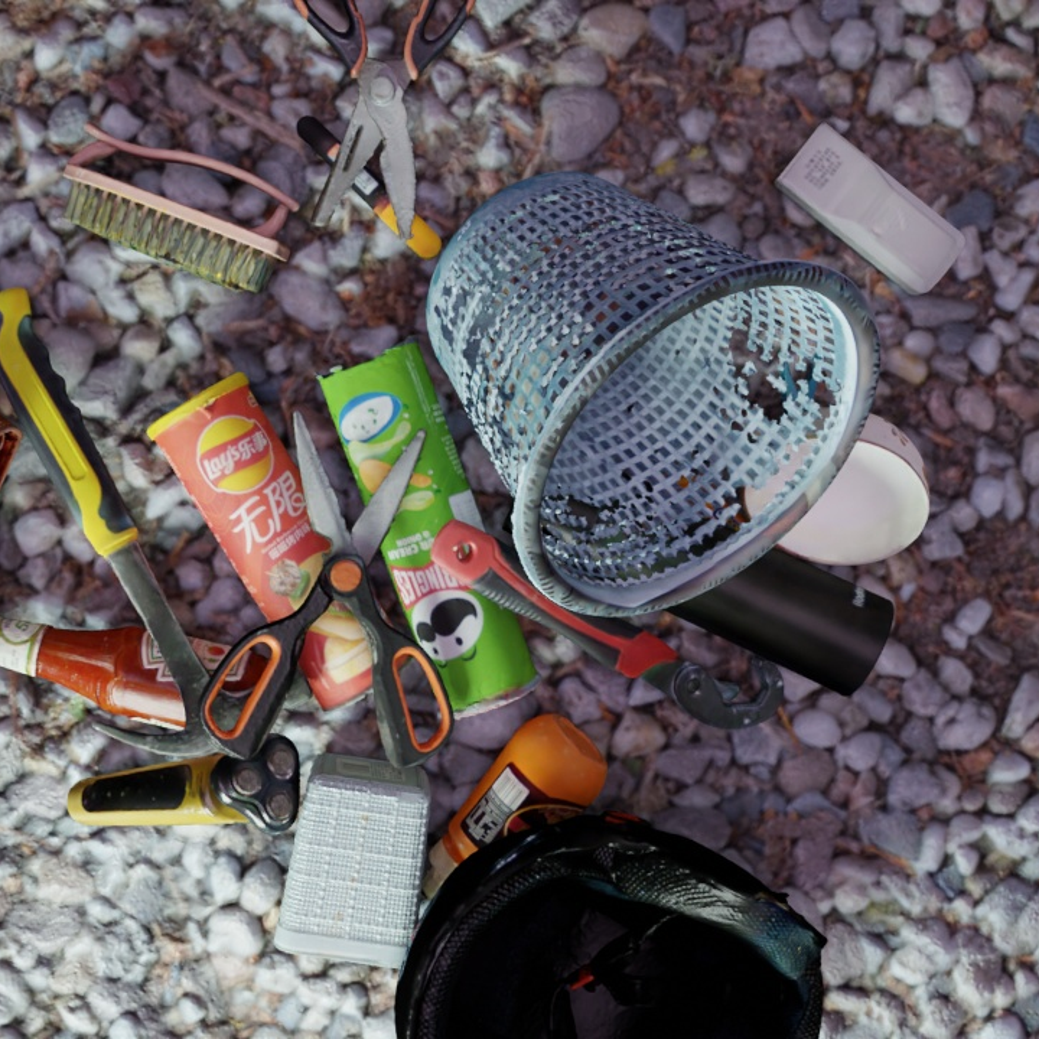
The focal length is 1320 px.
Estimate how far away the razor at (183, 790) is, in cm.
84.4
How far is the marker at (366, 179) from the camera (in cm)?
85.4
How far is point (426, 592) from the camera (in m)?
0.810
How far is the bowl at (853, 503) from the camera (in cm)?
84.2
